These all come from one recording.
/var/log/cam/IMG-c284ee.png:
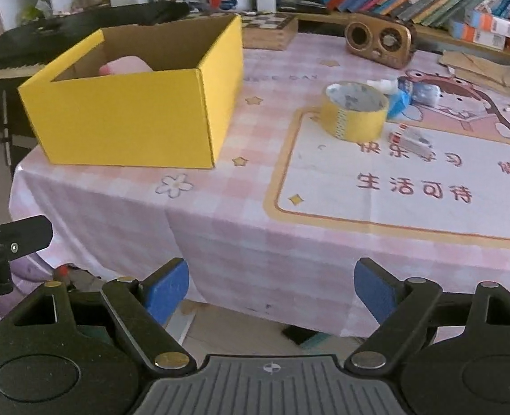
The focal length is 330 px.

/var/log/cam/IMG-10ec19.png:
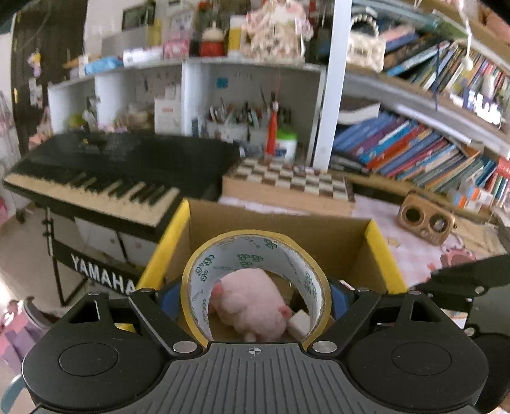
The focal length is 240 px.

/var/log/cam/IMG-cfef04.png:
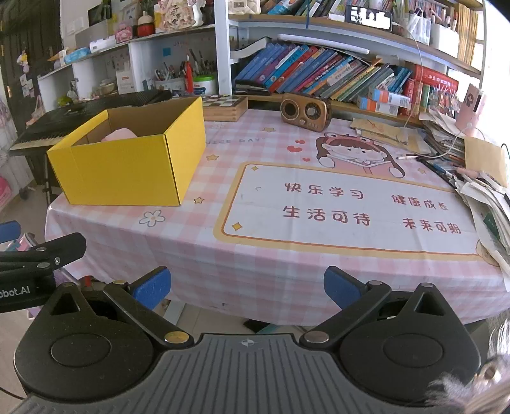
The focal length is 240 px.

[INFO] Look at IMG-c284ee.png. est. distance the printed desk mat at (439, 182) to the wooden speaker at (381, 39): 35cm.
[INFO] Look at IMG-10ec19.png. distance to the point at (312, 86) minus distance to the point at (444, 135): 19cm.
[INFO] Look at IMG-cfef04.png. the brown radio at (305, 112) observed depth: 57cm.
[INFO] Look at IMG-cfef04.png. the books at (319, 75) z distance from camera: 70cm.
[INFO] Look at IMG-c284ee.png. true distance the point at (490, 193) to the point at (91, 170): 48cm.
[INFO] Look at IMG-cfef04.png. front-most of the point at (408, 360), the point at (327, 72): The point at (408, 360).
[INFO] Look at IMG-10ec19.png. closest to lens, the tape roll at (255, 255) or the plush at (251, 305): The tape roll.
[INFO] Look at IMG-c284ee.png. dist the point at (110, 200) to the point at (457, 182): 40cm.
